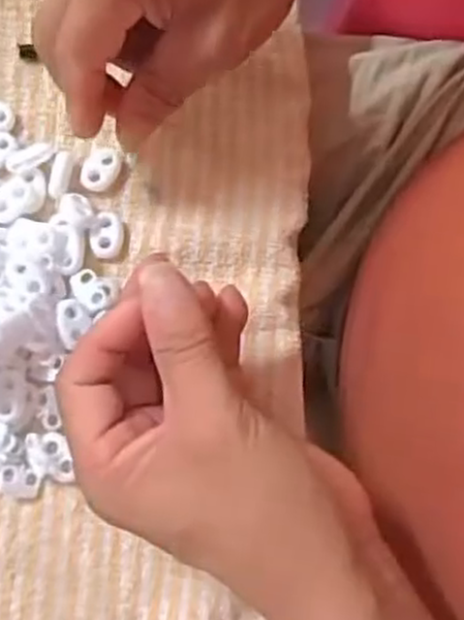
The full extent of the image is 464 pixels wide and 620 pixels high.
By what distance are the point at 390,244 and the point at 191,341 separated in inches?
4.88

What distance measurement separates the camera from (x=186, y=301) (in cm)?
26.4

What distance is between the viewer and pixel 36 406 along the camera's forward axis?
32.3cm

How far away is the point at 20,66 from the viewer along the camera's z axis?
1.185 feet

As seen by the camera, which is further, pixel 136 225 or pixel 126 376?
pixel 136 225

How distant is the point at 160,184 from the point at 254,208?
46 mm

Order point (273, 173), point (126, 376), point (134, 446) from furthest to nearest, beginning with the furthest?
point (273, 173) → point (126, 376) → point (134, 446)

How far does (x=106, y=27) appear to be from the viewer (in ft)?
0.889

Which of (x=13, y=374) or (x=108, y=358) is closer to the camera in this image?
(x=108, y=358)

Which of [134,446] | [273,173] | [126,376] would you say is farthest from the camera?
[273,173]

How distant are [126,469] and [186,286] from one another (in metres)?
0.066

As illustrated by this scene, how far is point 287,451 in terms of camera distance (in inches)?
9.91

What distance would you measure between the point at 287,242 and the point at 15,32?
17.1 centimetres

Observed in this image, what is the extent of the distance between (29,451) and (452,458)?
0.170 metres

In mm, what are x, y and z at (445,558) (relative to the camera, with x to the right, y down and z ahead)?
(81, 94, 295)

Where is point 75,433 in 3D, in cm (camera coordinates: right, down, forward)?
(-5.6, 4.4, 26.8)

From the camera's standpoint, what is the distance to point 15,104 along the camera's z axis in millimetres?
357

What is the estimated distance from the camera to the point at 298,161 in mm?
371

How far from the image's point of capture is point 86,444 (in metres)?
0.266

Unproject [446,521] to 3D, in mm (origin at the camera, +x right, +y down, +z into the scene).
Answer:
(80, 79, 291)

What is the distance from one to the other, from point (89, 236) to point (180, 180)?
0.052 m

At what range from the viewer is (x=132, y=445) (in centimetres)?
26.3

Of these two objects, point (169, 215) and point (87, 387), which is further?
point (169, 215)
